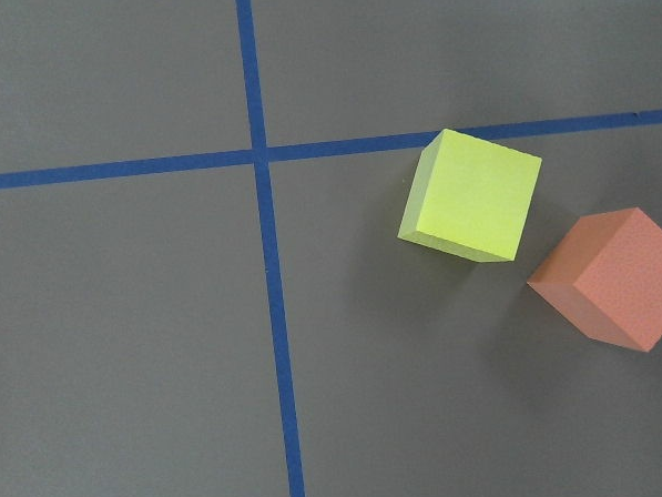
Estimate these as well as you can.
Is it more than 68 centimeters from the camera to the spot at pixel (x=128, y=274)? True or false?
False
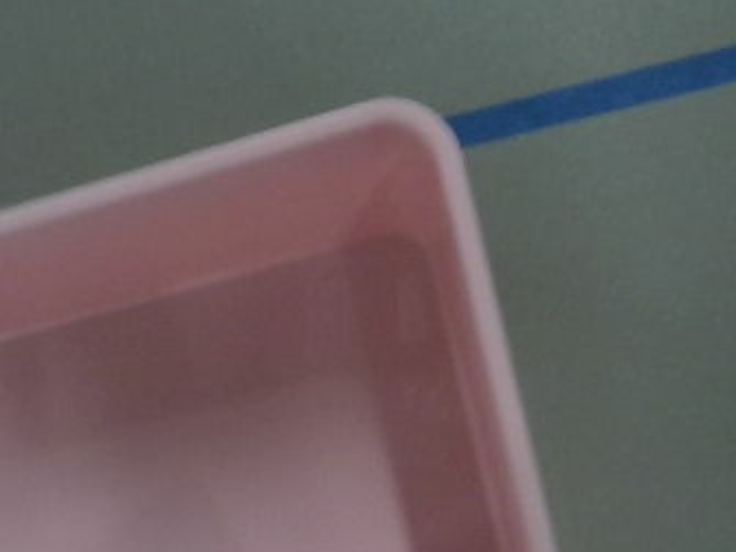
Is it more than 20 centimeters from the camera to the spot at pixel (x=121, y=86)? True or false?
True
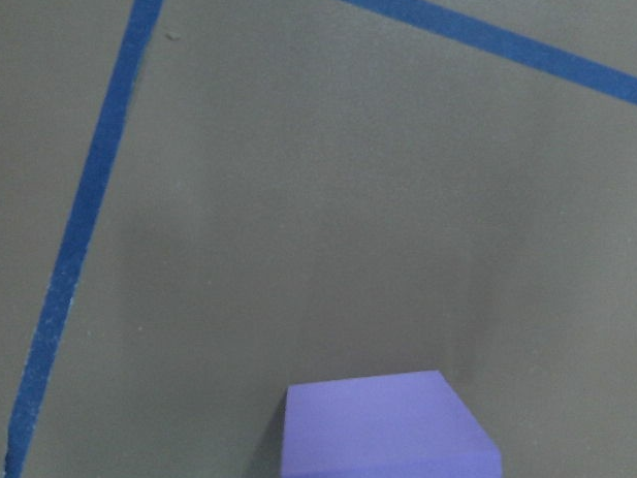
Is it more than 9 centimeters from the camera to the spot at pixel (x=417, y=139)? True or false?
True
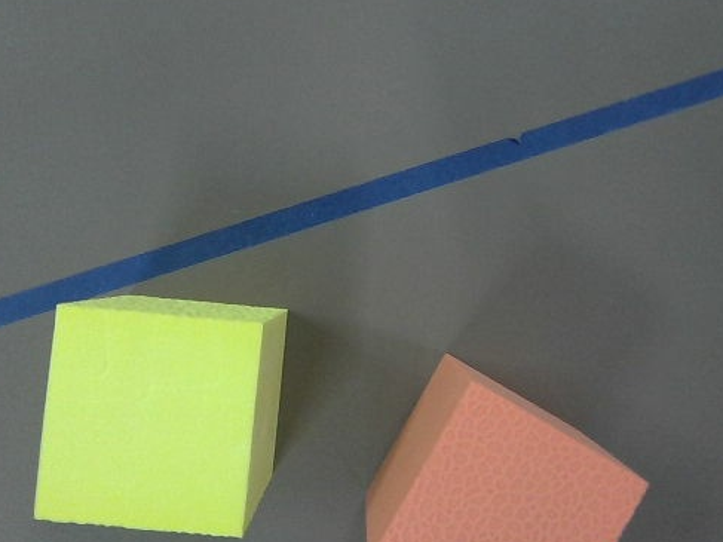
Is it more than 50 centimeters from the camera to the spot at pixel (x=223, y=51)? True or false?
False
